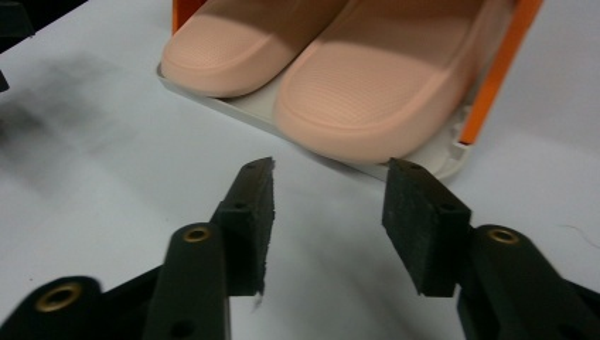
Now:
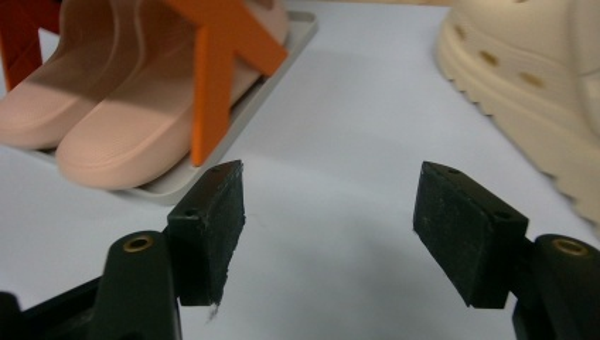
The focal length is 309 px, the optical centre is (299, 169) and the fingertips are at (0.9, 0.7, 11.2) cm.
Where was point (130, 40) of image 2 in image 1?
out of view
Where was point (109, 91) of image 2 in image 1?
[315, 31]
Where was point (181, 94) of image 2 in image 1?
[439, 39]
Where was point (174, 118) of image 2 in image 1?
[446, 71]
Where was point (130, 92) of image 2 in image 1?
[354, 33]
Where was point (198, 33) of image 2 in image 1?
out of view
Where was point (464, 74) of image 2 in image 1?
out of view
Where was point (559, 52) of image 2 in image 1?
out of view
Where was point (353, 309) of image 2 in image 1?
out of view
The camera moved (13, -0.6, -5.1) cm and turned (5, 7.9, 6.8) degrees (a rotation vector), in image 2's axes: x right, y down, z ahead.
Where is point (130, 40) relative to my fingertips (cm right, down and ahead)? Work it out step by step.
Same point in image 1: out of view, so can't triangulate
Depth: about 27.3 cm
Right of the camera: about -15.1 cm
Down from the camera: about -11.5 cm
From the fingertips = (right, down, depth) - fingertips = (-15.1, -11.5, 27.3) - (0.9, 0.7, 11.2) = (-16.0, -12.2, 16.1) cm
Between the fingers? no
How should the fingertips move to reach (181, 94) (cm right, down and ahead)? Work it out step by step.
Same point in image 1: (439, 39)
Lens distortion: small
Corrected for the turn = (439, 39) rotated by (-5, -7.9, -6.8) degrees = (374, 63)
Parallax in x = 374 - 181 = 193 px
Pixels from centre = 374 - 299 = 75 px
Depth = (focal length * move right - pixels from centre * move ahead) / parallax = (309 * 13 - 75 * (-5.1)) / 193 = (4017 - (-382.5)) / 193 = 4399.5 / 193 = 22.8 cm
Right of the camera = (x - centre x) * depth / focal length = (181 - 299) * 22.8 / 309 = -8.7 cm
Down from the camera = (y - centre y) * depth / focal length = (94 - 169) * 22.8 / 309 = -5.5 cm
From the fingertips = (right, down, depth) - fingertips = (-8.7, -5.5, 22.8) - (0.9, 0.7, 11.2) = (-9.6, -6.2, 11.6) cm
Between the fingers? no
